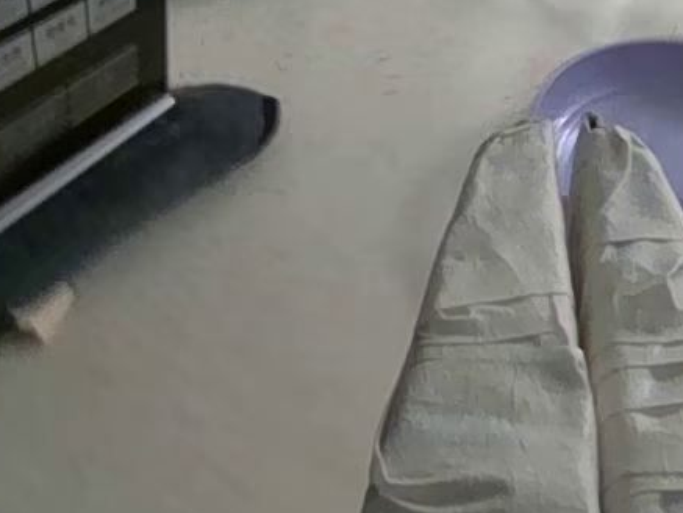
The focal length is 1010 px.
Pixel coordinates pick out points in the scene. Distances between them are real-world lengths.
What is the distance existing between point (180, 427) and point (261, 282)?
0.068m

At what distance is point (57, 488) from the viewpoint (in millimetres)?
321

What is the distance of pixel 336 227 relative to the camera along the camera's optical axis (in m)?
0.406

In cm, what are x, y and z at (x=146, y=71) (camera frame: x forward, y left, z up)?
(36.8, 6.9, 6.6)

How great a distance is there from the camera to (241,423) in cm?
34.2

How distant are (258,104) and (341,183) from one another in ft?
0.155

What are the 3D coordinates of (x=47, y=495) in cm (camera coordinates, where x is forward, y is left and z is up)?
(31.9, 8.7, -7.1)

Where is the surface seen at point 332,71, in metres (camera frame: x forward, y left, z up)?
(0.473, 0.004, 0.087)

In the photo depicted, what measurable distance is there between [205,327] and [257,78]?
0.141m

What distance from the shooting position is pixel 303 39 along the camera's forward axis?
48.6 cm

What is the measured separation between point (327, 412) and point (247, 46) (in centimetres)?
20.4

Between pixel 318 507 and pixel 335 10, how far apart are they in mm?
271

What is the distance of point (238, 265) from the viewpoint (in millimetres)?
387

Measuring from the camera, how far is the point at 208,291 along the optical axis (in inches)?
14.87

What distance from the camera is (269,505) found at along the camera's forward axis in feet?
1.056

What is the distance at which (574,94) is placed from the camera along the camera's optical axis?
1.478 feet

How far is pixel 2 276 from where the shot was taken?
35.0 centimetres
